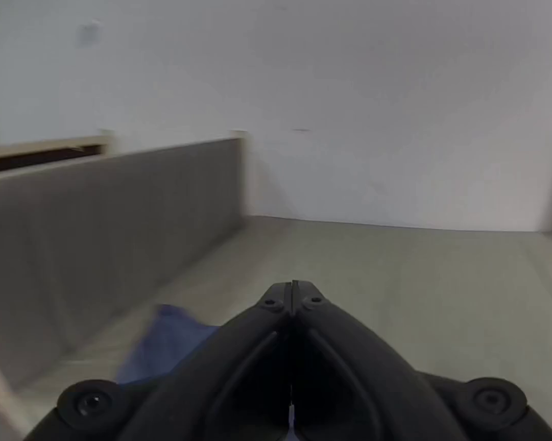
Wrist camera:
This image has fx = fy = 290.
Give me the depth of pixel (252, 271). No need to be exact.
87 cm

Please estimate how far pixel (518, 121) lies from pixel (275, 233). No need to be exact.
114 cm

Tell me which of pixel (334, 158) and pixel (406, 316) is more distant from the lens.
pixel (334, 158)

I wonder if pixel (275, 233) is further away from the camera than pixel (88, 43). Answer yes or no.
no

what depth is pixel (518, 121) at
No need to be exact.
89 cm

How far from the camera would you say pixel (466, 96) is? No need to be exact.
93 cm

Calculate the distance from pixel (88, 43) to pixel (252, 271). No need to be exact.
179 cm

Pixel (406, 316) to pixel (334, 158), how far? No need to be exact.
75 cm

